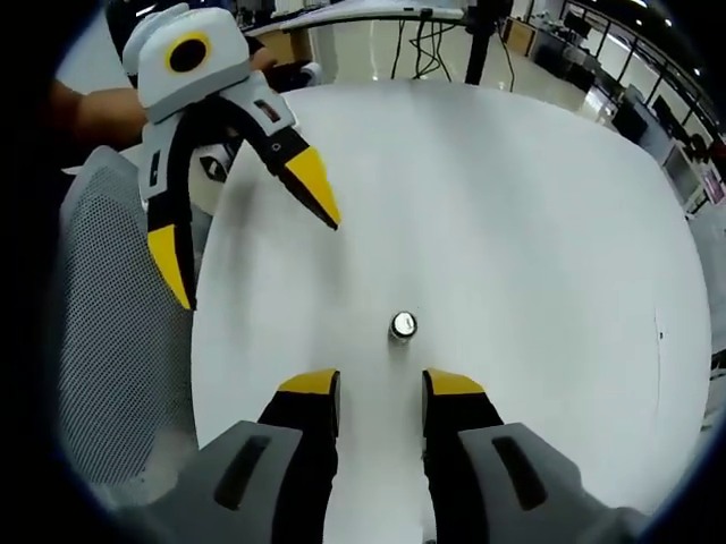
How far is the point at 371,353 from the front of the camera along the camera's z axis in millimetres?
167

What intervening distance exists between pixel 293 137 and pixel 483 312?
0.601 feet

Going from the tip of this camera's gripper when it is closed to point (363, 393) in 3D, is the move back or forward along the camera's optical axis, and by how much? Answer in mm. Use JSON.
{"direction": "forward", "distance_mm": 30}

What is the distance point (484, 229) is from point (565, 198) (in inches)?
5.70

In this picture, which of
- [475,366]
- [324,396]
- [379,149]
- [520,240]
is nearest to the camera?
[324,396]

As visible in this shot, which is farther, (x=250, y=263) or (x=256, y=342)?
(x=250, y=263)

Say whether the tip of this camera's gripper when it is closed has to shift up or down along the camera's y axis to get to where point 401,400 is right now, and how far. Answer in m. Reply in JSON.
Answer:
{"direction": "down", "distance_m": 0.034}

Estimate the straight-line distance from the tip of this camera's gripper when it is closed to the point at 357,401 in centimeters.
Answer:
4.7

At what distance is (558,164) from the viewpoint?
242mm

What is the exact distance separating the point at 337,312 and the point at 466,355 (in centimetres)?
10.4

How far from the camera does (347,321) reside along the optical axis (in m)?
0.177

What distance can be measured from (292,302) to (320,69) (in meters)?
1.109

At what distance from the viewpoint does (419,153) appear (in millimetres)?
244

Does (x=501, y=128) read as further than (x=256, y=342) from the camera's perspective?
Yes

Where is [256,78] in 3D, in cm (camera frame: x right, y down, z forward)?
(-8.2, -13.3, 11.6)

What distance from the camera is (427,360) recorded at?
163 mm

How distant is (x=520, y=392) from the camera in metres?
0.146

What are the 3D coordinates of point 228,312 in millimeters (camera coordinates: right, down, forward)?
(-127, 40, 182)

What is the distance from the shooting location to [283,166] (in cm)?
11.8

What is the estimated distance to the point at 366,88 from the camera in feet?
1.031

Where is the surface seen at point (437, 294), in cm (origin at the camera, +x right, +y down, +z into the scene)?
(5.0, 2.1, 18.2)

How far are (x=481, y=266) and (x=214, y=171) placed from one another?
1056 millimetres

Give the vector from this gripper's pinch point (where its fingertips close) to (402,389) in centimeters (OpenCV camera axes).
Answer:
(1.7, 2.6, 3.0)

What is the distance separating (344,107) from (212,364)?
1.168 ft

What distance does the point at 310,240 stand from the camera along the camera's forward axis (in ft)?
0.674

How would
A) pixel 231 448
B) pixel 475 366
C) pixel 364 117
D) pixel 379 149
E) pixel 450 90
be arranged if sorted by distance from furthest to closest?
pixel 450 90
pixel 364 117
pixel 379 149
pixel 475 366
pixel 231 448

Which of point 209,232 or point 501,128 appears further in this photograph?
point 501,128
